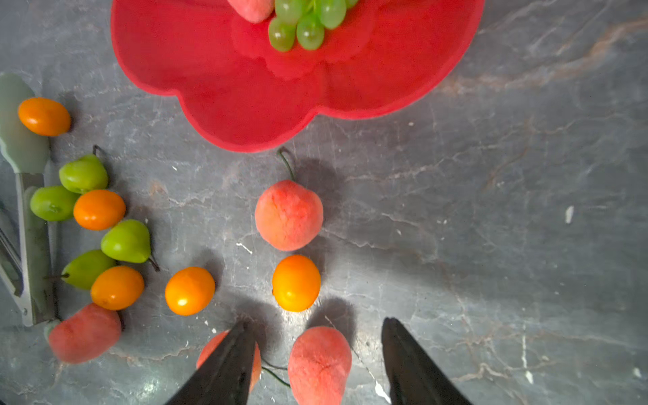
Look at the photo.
<question>What's the 3D distance the spot at pixel (542, 209) to the spot at pixel (392, 198) in inches? Round it.</question>
<answer>Close to 3in.</answer>
<question>What is the depth value of the spot at pixel (542, 209) in inches? Round it.</question>
<answer>5in.</answer>
<question>What's the range from the camera to the spot at pixel (509, 21) in inches? Round it.</question>
<answer>5in.</answer>
